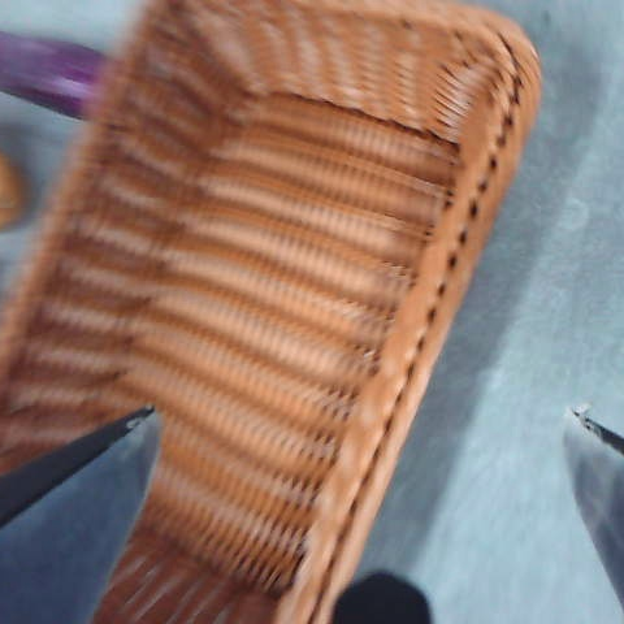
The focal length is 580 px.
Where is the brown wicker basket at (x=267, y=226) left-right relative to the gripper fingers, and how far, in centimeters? left 5.4 centimeters
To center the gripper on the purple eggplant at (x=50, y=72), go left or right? left
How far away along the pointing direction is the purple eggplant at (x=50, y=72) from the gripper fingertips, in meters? 0.223 meters
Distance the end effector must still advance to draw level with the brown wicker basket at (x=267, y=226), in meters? 0.176 meters
